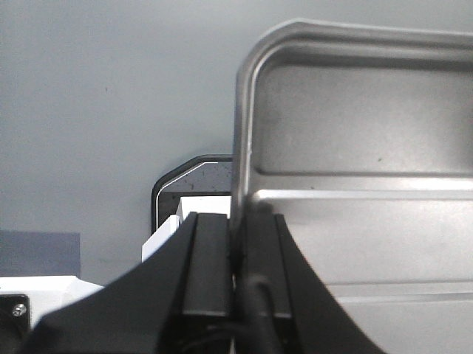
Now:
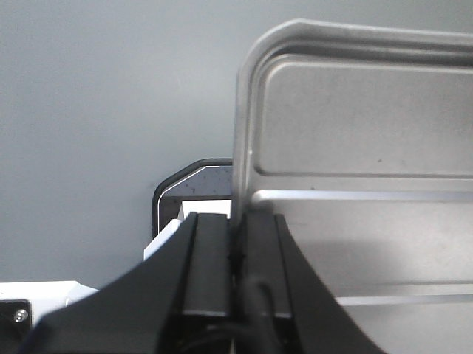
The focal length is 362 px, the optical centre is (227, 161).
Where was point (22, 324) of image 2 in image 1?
[21, 320]
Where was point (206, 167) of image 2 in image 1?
[205, 163]
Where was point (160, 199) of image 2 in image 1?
[158, 195]
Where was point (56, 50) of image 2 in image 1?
[56, 45]
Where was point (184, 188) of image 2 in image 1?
[183, 184]
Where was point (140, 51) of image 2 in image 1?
[140, 47]
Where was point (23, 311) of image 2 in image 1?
[21, 306]
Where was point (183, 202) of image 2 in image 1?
[182, 198]
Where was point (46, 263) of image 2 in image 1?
[44, 258]
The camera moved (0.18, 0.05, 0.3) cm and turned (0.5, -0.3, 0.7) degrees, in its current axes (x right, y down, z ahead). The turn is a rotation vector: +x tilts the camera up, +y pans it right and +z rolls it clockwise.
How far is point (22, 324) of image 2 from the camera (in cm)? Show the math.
In image 1: (21, 320)
Lens distortion: small
Without the rotation = (21, 320) rotated by (-0.5, 0.3, -0.7) degrees = (25, 326)
Parallax in x = 25 - 22 = 3 px, too small to triangulate
Depth by eye ≈ 34.6 cm
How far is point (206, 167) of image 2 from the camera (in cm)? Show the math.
In image 1: (205, 163)
Lens distortion: small
Without the rotation = (205, 163) rotated by (-0.5, 0.3, -0.7) degrees = (207, 166)
Parallax in x = 207 - 206 = 1 px, too small to triangulate
Depth by eye ≈ 81.1 cm
